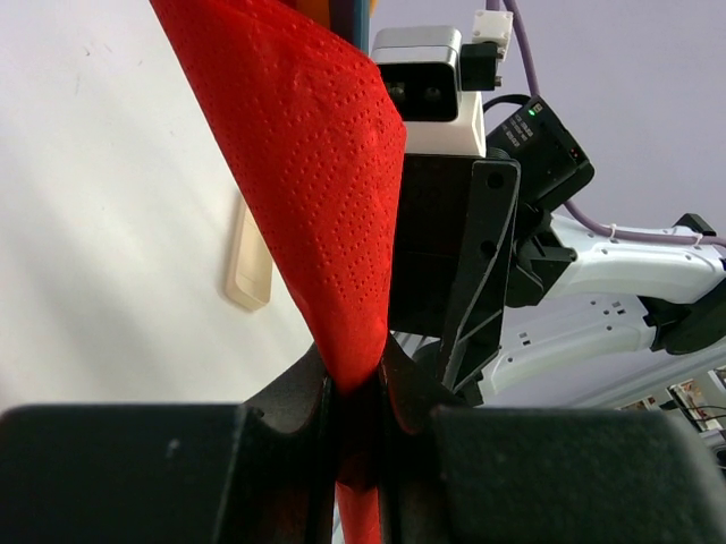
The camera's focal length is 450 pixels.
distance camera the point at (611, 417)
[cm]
3.4

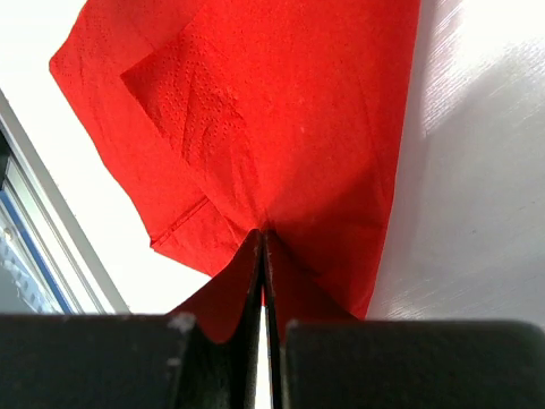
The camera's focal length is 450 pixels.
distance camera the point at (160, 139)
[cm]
16.3

